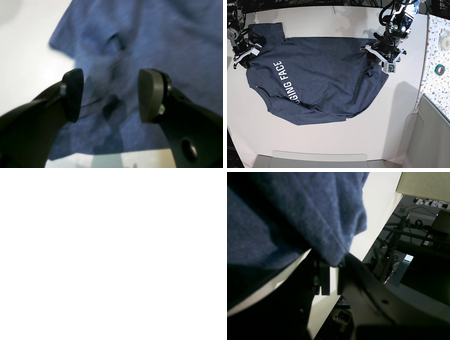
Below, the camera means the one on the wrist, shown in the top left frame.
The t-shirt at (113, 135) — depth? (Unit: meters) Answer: Around 0.168 m
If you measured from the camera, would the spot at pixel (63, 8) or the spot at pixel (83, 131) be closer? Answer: The spot at pixel (83, 131)
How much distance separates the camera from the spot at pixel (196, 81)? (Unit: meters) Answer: Around 0.180 m
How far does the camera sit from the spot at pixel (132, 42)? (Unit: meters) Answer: Around 0.188 m
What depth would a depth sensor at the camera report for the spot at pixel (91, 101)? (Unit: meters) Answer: Around 0.172 m
